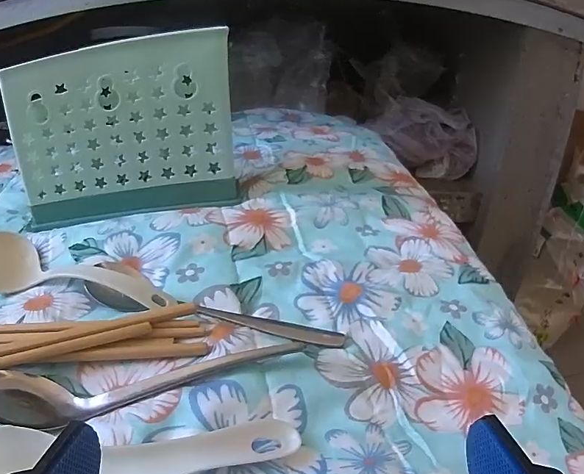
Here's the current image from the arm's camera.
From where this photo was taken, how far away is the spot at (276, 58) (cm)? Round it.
69 cm

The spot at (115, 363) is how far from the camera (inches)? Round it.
9 in

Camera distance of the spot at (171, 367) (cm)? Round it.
22 cm

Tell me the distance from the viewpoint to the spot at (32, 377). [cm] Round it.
20 cm

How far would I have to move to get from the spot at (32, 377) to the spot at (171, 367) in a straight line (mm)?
78 mm

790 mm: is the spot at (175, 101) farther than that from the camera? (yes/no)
No

